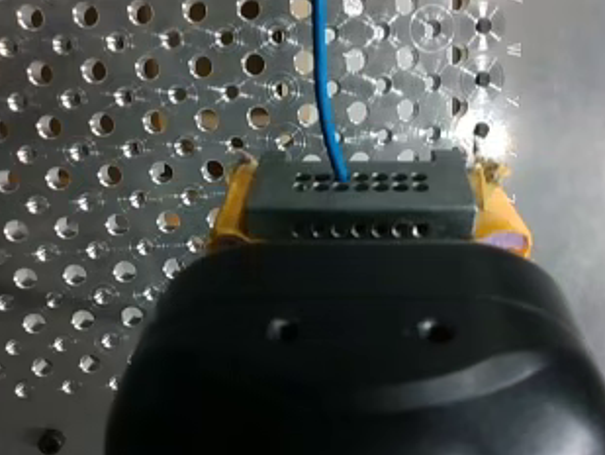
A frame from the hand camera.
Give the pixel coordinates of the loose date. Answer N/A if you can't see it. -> N/A
